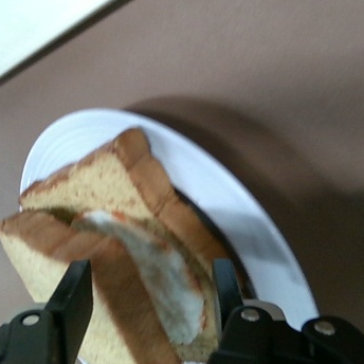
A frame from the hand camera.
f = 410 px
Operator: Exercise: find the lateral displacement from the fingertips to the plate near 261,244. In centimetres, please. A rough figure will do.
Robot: Right by 5 centimetres
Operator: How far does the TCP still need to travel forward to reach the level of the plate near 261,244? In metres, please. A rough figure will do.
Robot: ~0.01 metres
